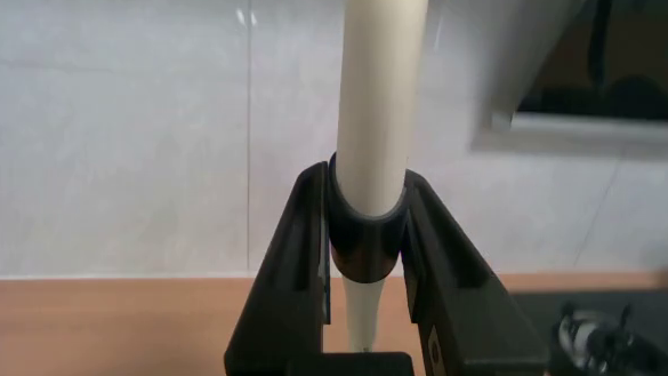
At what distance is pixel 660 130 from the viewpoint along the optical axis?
1.993 feet

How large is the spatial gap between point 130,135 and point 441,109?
0.504m

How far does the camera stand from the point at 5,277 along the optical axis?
652mm

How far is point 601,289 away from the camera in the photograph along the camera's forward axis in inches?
32.24

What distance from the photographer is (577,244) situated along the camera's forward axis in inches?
31.78

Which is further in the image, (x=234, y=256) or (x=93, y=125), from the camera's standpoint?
(x=234, y=256)

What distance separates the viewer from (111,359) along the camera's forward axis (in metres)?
0.499

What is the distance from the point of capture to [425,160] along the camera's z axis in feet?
2.159

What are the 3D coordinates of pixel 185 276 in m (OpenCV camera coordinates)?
(-0.287, 0.170, 0.710)

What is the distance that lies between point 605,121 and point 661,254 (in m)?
0.526

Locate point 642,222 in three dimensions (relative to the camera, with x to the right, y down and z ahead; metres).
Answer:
(0.691, 0.076, 0.808)

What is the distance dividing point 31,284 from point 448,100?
2.505ft

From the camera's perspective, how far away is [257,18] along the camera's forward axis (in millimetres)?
531

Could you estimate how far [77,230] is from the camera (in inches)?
25.12

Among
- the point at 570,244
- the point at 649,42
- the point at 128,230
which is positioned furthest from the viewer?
the point at 570,244

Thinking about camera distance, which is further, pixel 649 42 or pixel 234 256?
pixel 234 256

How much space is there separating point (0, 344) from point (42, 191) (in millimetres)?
234

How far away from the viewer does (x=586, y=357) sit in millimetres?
606

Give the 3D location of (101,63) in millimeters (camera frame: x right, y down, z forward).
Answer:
(-335, -179, 530)

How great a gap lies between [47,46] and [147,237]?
12.96 inches

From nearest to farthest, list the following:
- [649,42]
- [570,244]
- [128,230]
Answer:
[649,42] < [128,230] < [570,244]

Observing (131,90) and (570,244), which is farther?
(570,244)

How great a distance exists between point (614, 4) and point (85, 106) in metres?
0.766
